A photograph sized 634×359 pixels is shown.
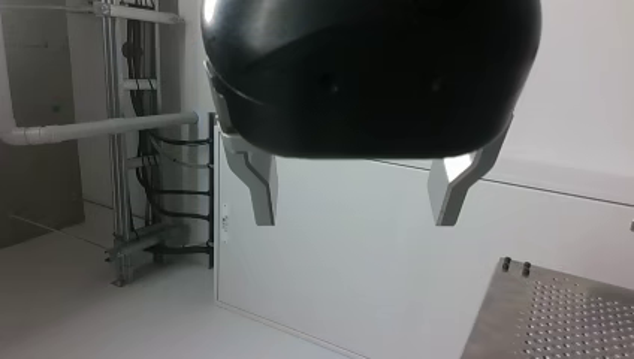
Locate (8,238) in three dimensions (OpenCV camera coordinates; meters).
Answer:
(-1.443, 0.206, 2.090)

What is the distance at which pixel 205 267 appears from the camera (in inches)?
79.93

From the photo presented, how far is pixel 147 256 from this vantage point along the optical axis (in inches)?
79.12

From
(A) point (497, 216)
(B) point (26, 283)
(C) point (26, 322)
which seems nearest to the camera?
(A) point (497, 216)

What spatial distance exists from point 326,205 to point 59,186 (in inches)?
61.57

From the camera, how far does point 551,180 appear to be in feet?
3.786

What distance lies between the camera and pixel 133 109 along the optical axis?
5.866ft

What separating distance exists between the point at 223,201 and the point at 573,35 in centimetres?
119.3

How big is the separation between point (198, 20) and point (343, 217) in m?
1.008

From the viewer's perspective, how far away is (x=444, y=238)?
1.269 meters

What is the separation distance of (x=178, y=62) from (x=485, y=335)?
1.701 m

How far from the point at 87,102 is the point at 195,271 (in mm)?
969

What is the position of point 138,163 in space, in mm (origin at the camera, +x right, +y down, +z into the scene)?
(-731, -119, 1812)

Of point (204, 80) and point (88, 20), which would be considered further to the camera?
point (88, 20)

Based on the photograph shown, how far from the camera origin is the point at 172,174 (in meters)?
1.967

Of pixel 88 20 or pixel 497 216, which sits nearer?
pixel 497 216

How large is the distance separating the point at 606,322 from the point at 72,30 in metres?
2.314

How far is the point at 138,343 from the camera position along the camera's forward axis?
1.502 meters

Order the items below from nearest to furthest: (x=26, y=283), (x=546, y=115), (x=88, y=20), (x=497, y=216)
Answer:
(x=497, y=216) → (x=546, y=115) → (x=26, y=283) → (x=88, y=20)

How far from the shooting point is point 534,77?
1.296 meters

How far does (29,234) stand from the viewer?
217.8 cm

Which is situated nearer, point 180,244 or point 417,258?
point 417,258

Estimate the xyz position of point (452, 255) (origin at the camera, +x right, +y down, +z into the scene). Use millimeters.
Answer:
(363, 171, 1268)
